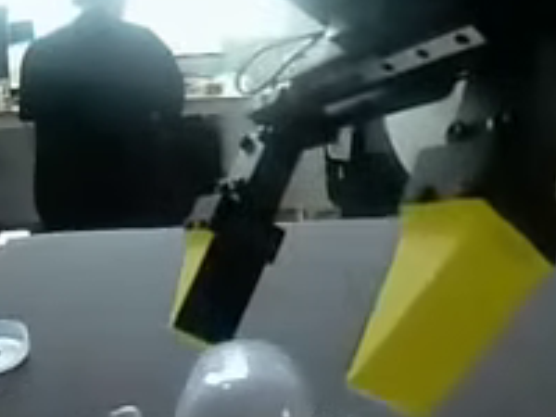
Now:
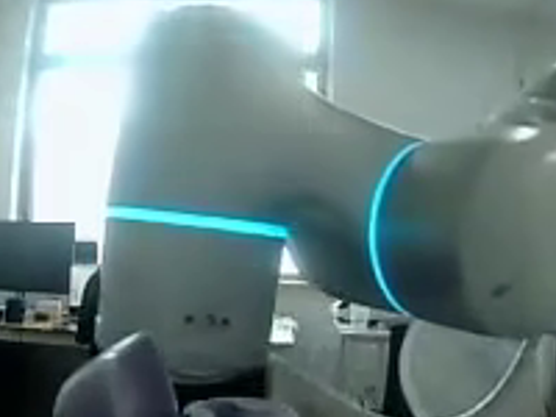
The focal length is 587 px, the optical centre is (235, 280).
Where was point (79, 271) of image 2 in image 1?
[15, 49]
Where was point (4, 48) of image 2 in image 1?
out of view
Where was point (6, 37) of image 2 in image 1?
out of view
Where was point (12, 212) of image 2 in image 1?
out of view
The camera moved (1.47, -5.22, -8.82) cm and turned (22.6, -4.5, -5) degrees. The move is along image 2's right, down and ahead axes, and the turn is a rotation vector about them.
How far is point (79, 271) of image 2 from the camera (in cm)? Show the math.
Match in image 1: (15, 49)
Lens distortion: too large to triangulate
Depth by eye ≈ 289.7 cm
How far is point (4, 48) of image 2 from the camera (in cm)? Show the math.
Match in image 1: out of view, so can't triangulate
Depth by eye ≈ 293.2 cm
